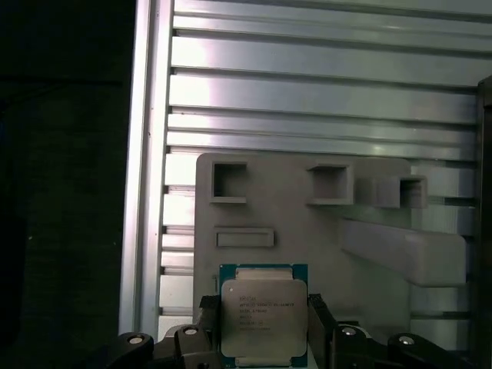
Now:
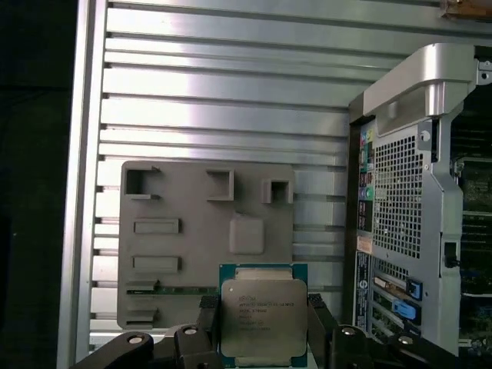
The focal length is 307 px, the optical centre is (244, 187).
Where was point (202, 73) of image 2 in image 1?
[296, 44]
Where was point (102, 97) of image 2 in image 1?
[170, 72]
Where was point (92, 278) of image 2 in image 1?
[159, 303]
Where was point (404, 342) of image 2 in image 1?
on the gripper
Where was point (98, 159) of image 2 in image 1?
[166, 151]
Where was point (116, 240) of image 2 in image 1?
[189, 255]
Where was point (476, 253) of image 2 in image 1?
out of view
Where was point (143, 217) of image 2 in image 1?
[227, 225]
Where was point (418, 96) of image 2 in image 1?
out of view
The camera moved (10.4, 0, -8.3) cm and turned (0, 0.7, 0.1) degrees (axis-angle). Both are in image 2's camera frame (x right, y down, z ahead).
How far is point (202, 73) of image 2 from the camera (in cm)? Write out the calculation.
Same point in image 1: (296, 44)
Lens distortion: small
Corrected for the turn = (296, 44) rotated by (0, -0.7, -0.1) degrees = (292, 44)
Disparity in x = 292 - 202 = 90 px
Pixels from centre = 292 - 244 = 48 px
Depth = (focal length * move right - pixels from centre * move ahead) / disparity = (307 * 10.4 - 48 * (-8.3)) / 90 = (3192.8 - (-398.4)) / 90 = 3591.2 / 90 = 39.9 cm
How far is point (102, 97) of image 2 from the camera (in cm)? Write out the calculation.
Same point in image 1: (170, 72)
Lens distortion: small
Corrected for the turn = (170, 72) rotated by (0, -0.7, -0.1) degrees = (166, 72)
Disparity in x = 166 - 102 = 64 px
Pixels from centre = 166 - 244 = -78 px
Depth = (focal length * move right - pixels from centre * move ahead) / disparity = (307 * 10.4 - (-78) * (-8.3)) / 64 = (3192.8 - 647.4) / 64 = 2545.4 / 64 = 39.8 cm
